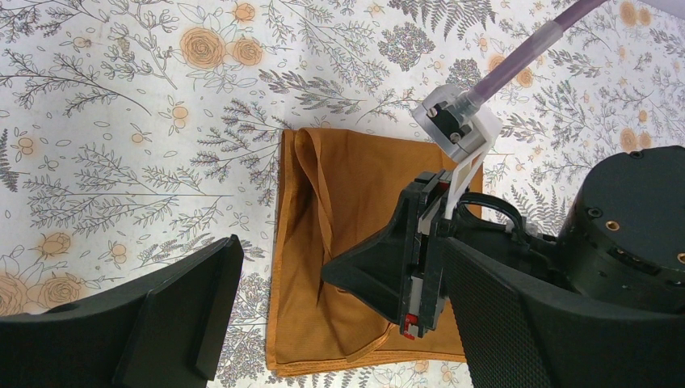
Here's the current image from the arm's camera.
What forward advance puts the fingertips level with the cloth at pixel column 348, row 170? Approximately 17.6 centimetres.
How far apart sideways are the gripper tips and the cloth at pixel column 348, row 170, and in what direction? Roughly 0.7 centimetres to the right for the cloth at pixel column 348, row 170.
